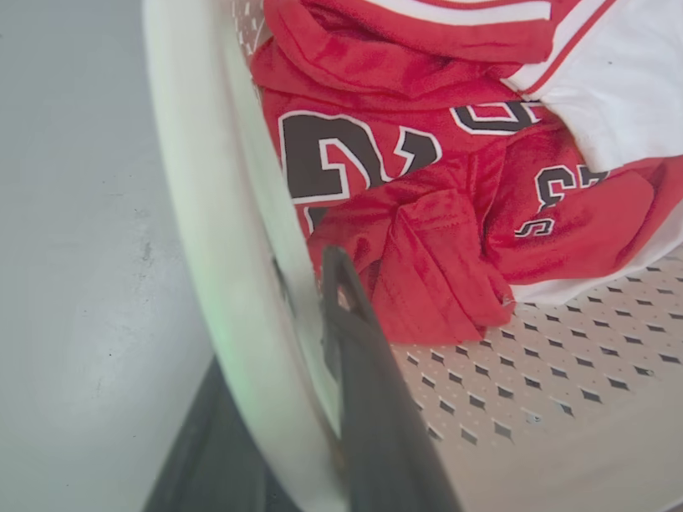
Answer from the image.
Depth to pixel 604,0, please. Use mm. 196 millimeters
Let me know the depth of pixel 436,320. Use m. 0.218 meters
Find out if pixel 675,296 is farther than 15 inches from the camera No
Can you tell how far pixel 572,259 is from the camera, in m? 0.233 meters
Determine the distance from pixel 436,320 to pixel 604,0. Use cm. 17.7 centimeters
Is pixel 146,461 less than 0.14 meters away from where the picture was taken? No
